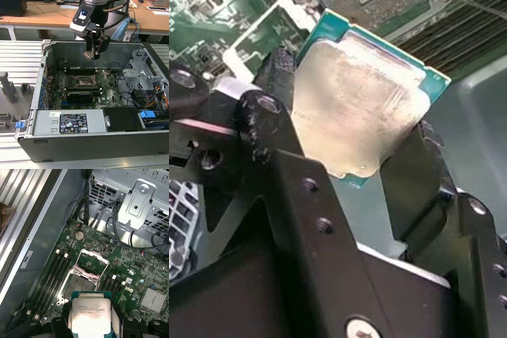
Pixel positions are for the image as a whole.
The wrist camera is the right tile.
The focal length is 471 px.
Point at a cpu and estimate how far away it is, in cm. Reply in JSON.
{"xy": [357, 99], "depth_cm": 14.3}
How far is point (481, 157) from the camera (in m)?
0.27
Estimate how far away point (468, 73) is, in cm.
32.2
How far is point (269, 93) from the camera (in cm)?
12.7
